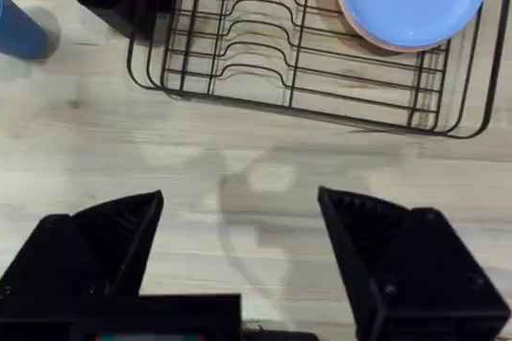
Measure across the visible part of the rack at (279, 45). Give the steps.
Actual span ≈ 45.2 cm
Opposite edges: (128, 69), (499, 69)
Span in pixels = 499 - 128 = 371 px
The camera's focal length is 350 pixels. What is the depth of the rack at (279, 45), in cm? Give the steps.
Distance = focal length × actual span / span in pixels = 350 × 45.2 / 371 = 42.6 cm
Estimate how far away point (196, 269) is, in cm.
47.5
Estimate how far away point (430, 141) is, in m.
0.466
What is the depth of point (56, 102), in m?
0.483
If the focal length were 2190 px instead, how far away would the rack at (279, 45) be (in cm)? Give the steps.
Distance = focal length × actual span / span in pixels = 2190 × 45.2 / 371 = 266.8 cm
